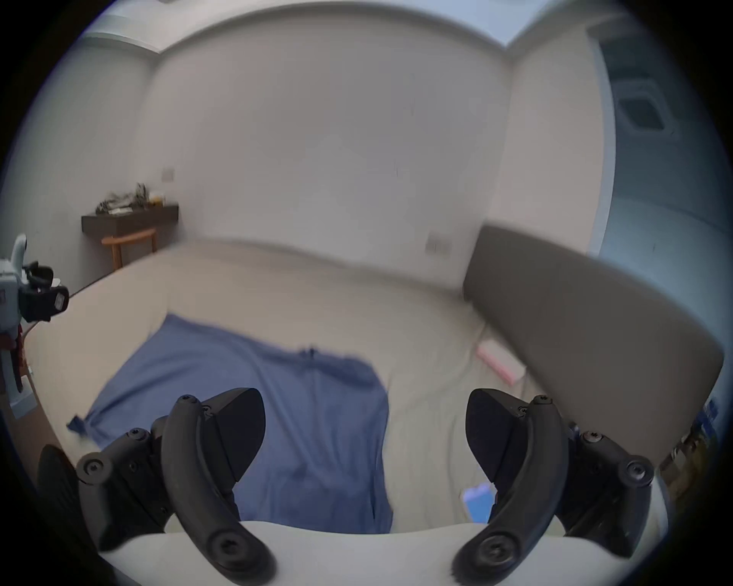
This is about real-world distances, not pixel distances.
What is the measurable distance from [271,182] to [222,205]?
430 millimetres

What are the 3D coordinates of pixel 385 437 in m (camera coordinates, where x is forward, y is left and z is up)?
(0.398, -0.041, -0.308)

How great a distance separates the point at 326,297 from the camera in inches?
36.64

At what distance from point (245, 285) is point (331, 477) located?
0.822 m

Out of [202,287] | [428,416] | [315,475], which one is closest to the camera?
[315,475]

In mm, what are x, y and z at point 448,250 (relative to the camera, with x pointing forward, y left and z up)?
(1375, -547, 289)

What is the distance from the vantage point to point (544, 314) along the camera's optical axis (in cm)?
66.8

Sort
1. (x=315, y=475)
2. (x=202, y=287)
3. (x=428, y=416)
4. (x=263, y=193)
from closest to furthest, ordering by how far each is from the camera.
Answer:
(x=315, y=475) → (x=428, y=416) → (x=202, y=287) → (x=263, y=193)

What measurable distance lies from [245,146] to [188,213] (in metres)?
0.721

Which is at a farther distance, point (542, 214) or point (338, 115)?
point (338, 115)

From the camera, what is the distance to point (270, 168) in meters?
1.174

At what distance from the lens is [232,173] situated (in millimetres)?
1170

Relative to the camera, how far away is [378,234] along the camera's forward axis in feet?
4.421

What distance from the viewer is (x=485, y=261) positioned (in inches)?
47.02

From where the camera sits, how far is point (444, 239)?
1.349 meters

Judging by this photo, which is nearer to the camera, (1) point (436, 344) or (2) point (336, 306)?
(1) point (436, 344)

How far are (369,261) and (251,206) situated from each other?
90.1 cm

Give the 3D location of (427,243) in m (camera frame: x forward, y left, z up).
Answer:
(1.362, -0.401, 0.327)

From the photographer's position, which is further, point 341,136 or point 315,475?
point 341,136

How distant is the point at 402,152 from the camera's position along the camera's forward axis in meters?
1.136

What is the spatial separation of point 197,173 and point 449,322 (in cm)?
198.3

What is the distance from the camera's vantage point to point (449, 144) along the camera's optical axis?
1097 mm

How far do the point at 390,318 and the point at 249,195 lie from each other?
123.1 centimetres
